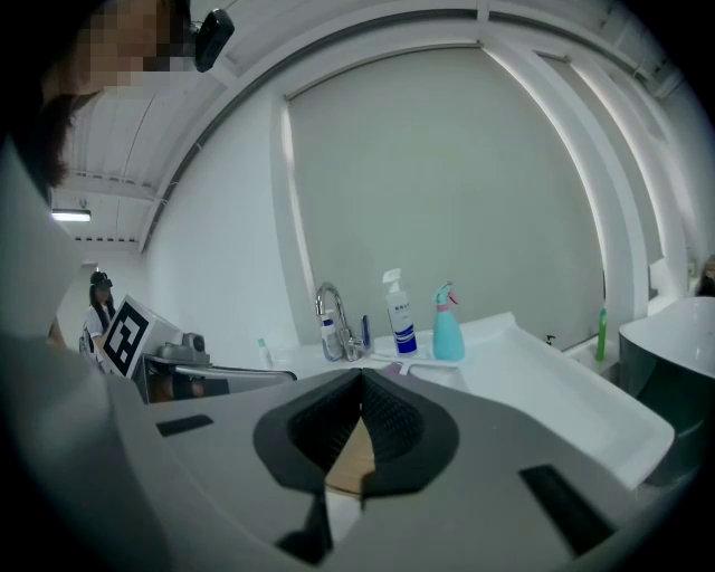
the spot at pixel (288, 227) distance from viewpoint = 30.1 inches
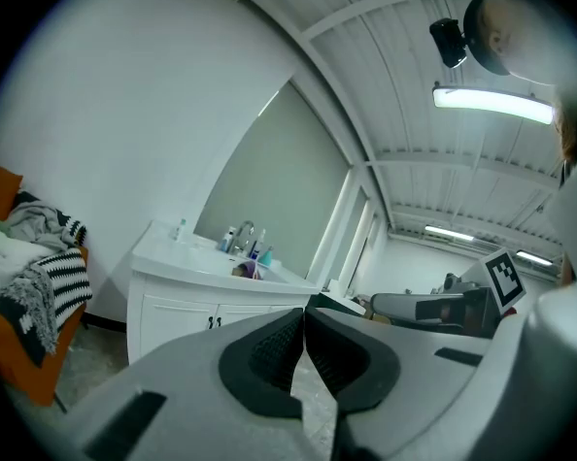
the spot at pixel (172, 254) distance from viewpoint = 19.8 inches
